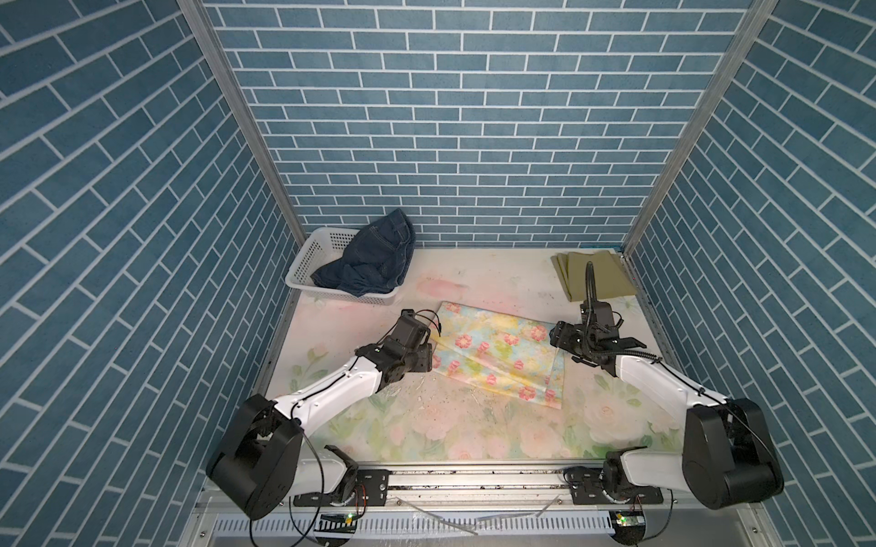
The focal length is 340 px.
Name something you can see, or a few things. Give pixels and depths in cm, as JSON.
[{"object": "blue denim skirt", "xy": [379, 255], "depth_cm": 116.5}]
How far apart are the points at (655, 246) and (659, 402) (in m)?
0.748
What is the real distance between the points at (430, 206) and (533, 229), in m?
0.383
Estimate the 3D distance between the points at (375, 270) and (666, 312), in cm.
93.1
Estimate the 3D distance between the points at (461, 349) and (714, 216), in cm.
75.2
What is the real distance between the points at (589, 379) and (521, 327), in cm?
23.0
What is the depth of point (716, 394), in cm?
48.4
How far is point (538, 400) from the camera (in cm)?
86.9
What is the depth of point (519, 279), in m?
1.157
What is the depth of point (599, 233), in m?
1.237
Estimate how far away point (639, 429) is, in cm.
85.3
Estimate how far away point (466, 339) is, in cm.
98.1
